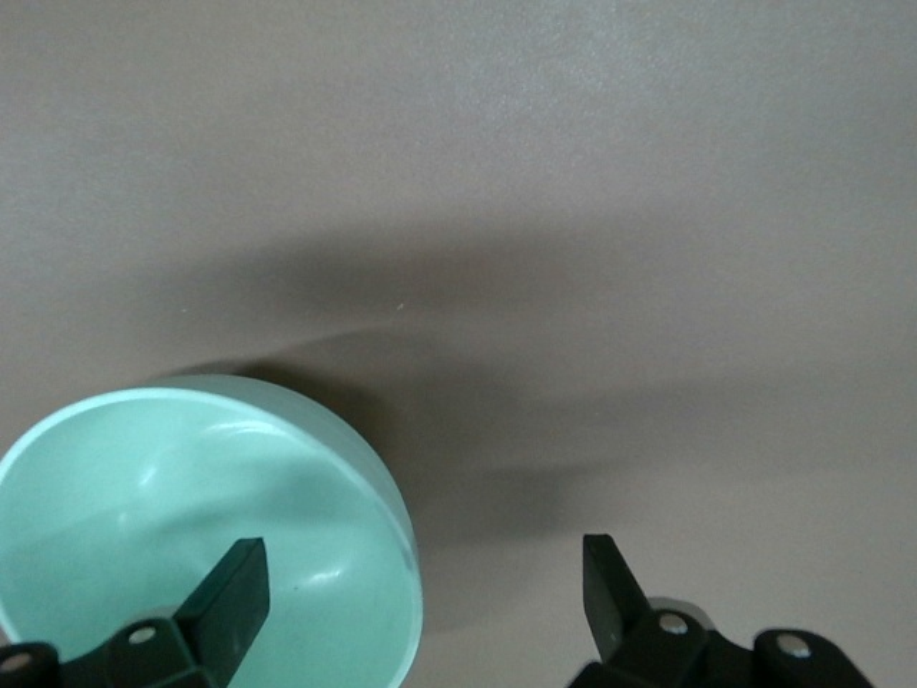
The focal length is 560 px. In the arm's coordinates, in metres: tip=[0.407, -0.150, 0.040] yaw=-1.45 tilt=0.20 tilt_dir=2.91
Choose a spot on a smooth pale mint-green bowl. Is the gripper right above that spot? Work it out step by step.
Smooth pale mint-green bowl: at (129, 490)
Where the gripper would land: (425, 548)
Error right in the picture ≈ -0.113 m
Error up in the picture ≈ -0.005 m (as if seen from straight overhead; perspective puts the point's pixel above the landing spot)
Picture right, in the arm's axes = (cos(yaw), sin(yaw)) = (cos(-1.45), sin(-1.45)) = (0.121, -0.993)
Picture up, in the arm's axes = (-sin(yaw), cos(yaw)) = (0.993, 0.121)
Move = error right · picture right + error up · picture up = -0.113 · (0.121, -0.993) + (-0.005) · (0.993, 0.121) = (-0.019, 0.112) m
Target = tip + move = (0.407, -0.150) + (-0.019, 0.112) = (0.388, -0.038) m
Distance to move = √((-0.019)² + 0.112²) = 0.114 m
Lined up (within 0.02 m)? 0.114 ≥ 0.02, so no
